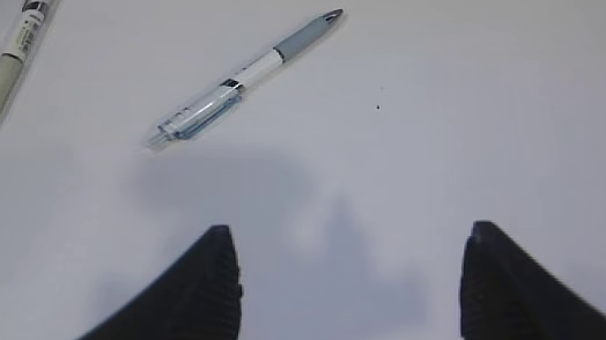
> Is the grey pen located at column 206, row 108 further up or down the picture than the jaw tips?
Up.
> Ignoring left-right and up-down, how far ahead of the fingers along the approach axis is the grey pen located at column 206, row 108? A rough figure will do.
Roughly 0.20 metres.
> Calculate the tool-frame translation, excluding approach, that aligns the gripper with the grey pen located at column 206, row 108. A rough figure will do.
Left: 0.08 metres / down: 0.06 metres.
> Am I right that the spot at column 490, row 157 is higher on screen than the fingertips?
Yes.
